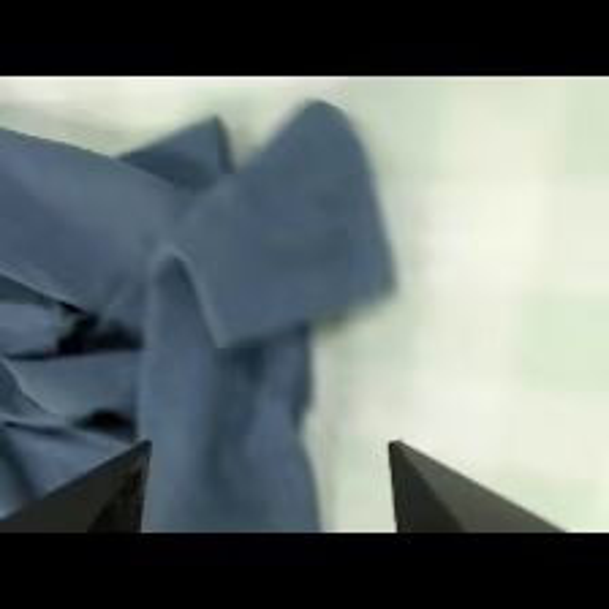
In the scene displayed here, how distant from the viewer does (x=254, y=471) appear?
0.306 meters

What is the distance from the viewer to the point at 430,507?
16.1 centimetres

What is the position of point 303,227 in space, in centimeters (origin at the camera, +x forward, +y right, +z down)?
(25.5, 1.6, -4.6)

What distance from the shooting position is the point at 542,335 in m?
0.234

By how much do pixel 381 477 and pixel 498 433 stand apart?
6.1 cm

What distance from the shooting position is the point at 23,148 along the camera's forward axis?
0.293 metres

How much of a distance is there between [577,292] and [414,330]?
63 mm

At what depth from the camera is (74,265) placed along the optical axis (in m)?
0.305

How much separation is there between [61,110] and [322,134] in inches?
5.95

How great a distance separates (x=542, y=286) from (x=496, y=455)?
75mm

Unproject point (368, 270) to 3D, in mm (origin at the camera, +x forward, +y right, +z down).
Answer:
(258, 43, -28)

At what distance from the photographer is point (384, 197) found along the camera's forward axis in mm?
247

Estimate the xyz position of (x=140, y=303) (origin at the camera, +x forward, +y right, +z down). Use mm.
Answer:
(302, -60, -17)

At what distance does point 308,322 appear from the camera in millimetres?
284

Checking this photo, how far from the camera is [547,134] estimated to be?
0.209m

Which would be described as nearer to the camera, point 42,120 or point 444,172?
point 444,172

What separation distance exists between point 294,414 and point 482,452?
3.41 inches

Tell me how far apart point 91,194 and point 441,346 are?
0.562ft

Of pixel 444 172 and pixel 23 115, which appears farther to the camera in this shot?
pixel 23 115

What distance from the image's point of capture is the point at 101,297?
1.014ft
